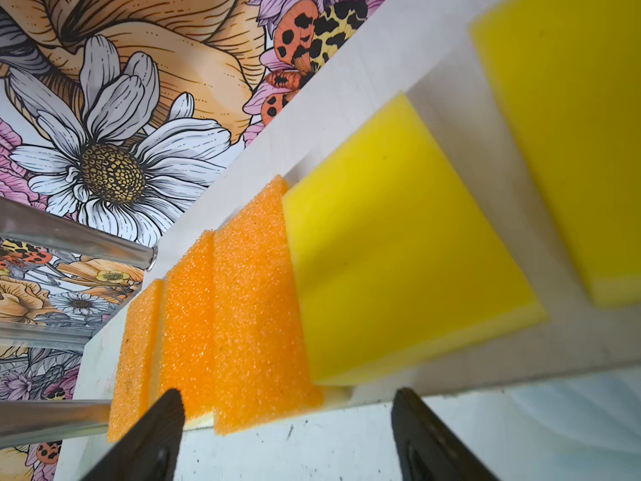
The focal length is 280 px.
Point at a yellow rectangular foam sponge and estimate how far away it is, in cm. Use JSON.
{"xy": [412, 284], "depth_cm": 8.9}
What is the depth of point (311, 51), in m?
0.29
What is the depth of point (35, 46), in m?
0.26
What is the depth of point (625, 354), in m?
0.07
